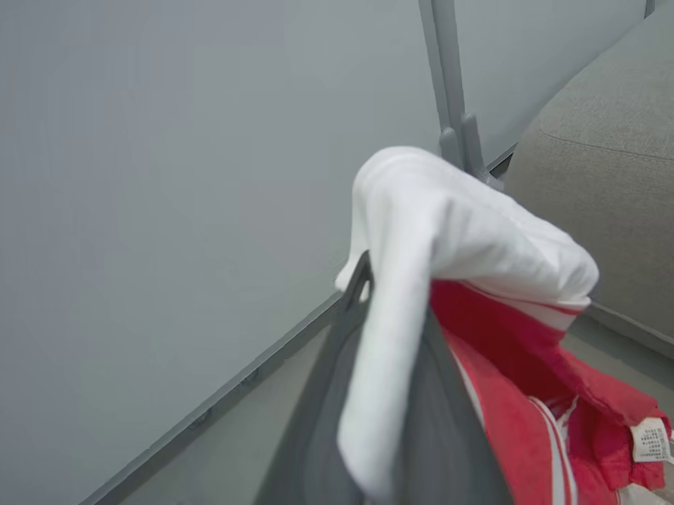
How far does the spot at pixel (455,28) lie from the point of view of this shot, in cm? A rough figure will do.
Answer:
~57 cm
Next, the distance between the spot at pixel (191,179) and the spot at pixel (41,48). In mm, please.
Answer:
~181 mm
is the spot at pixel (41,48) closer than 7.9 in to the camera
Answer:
no
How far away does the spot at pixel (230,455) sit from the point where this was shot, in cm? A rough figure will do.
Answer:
~60 cm
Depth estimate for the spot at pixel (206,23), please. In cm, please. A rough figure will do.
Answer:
~38 cm
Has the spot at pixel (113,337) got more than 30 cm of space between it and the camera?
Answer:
yes
